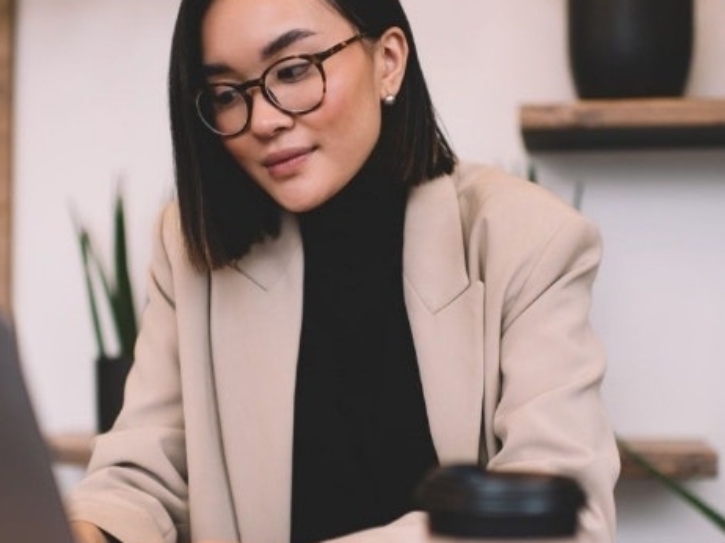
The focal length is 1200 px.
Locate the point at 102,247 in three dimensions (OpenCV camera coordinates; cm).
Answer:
(-54, -5, 253)

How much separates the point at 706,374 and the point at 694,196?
0.34 meters

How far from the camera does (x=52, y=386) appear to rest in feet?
8.40

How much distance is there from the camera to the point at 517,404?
1.29m

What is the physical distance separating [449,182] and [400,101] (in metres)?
0.15

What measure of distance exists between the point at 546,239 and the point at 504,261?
0.05 meters

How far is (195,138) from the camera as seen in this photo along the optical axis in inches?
62.0

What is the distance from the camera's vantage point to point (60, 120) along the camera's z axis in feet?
8.45

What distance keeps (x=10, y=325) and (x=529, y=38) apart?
73.6 inches

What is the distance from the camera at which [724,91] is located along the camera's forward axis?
2.30m

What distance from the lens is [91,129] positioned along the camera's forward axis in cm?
255

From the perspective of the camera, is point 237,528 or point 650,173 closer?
point 237,528

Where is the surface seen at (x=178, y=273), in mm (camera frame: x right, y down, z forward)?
(-241, 3, 1574)

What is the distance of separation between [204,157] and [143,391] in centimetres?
32

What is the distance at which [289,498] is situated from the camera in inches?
58.1

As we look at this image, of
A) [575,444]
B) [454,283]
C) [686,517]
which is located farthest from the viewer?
[686,517]

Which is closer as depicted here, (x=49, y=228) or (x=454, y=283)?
(x=454, y=283)

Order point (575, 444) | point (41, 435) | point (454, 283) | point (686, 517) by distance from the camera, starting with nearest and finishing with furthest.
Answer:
point (41, 435), point (575, 444), point (454, 283), point (686, 517)

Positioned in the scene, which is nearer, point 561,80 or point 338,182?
point 338,182

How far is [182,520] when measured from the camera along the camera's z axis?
148 cm

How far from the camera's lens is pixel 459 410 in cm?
141

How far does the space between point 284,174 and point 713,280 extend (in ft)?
3.64

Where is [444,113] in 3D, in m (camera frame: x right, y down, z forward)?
(0.16, -0.31, 2.38)
